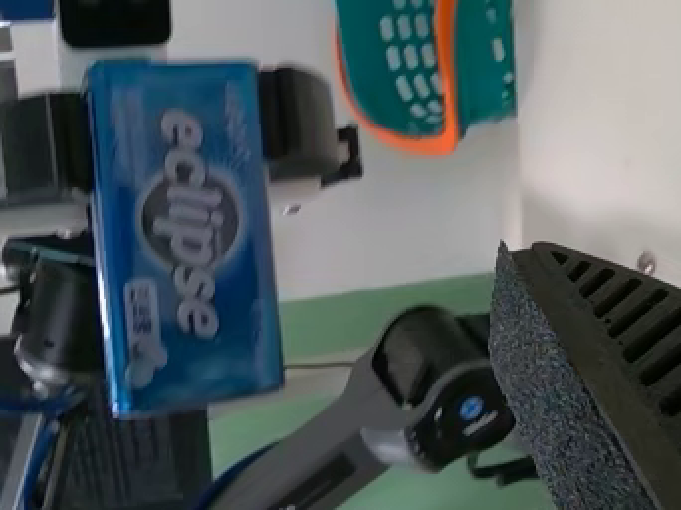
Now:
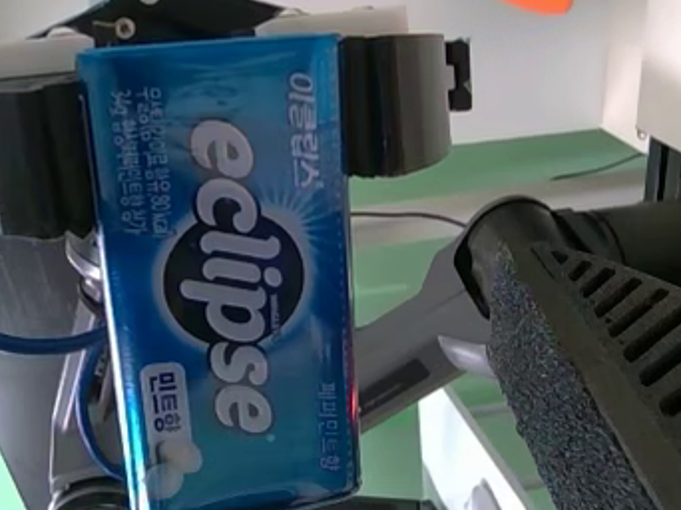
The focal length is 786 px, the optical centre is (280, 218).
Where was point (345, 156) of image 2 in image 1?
[264, 144]
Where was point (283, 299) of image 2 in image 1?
[224, 235]
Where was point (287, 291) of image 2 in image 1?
[227, 230]
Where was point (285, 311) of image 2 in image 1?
[226, 244]
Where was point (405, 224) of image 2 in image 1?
[331, 374]
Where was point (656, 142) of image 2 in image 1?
hidden
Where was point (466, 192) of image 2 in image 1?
hidden
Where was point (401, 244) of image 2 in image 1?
[329, 394]
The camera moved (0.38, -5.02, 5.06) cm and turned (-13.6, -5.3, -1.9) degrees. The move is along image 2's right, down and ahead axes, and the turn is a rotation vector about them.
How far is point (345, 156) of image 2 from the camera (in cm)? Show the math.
In image 1: (264, 144)
Lens distortion: small
Corrected for the turn = (264, 144) rotated by (13.6, 5.3, 1.9) degrees = (344, -52)
Shift in y = -52 - 156 = -208 px
Pixels from centre = -52 - 218 = -270 px
Depth = (focal length * move down - pixels from centre * move ahead) / shift = (786 * (-5.02) - (-270) * 5.06) / (-208) = (-3945.72 - (-1366.2)) / (-208) = -2579.52 / (-208) = 12.4 cm
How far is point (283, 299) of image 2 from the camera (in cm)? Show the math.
In image 1: (224, 235)
Lens distortion: small
Corrected for the turn = (224, 235) rotated by (13.6, 5.3, 1.9) degrees = (299, 45)
Shift in y = 45 - 299 = -254 px
Pixels from centre = 45 - 218 = -173 px
Depth = (focal length * move down - pixels from centre * move ahead) / shift = (786 * (-5.02) - (-173) * 5.06) / (-254) = (-3945.72 - (-875.38)) / (-254) = -3070.34 / (-254) = 12.1 cm
